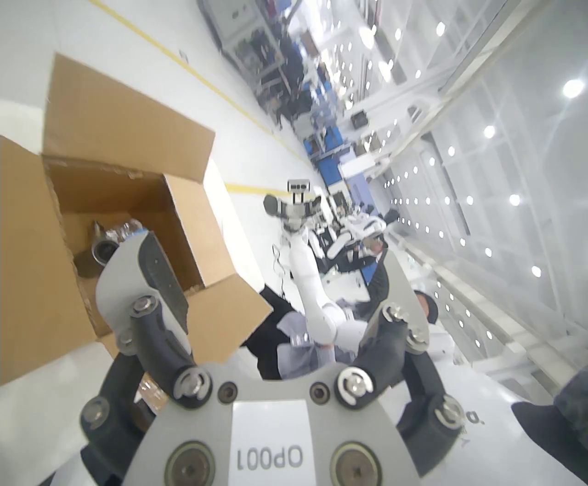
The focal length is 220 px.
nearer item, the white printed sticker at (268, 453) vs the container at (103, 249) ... white printed sticker
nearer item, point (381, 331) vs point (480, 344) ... point (381, 331)
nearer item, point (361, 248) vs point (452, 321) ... point (361, 248)
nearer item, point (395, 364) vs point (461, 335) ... point (395, 364)
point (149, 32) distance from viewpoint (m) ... 1.9
